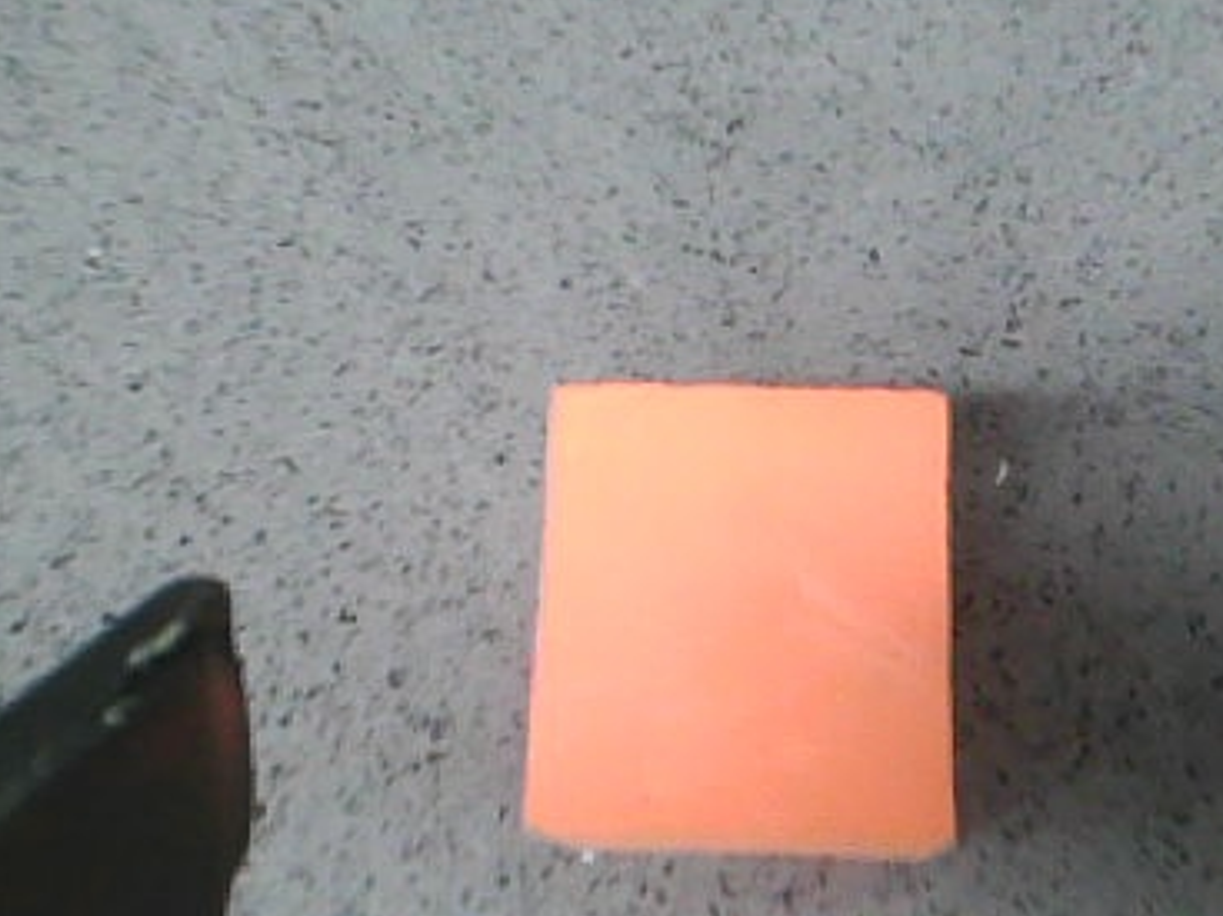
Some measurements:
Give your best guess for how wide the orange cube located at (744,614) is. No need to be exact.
6 centimeters

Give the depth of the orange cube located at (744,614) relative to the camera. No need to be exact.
23 centimeters

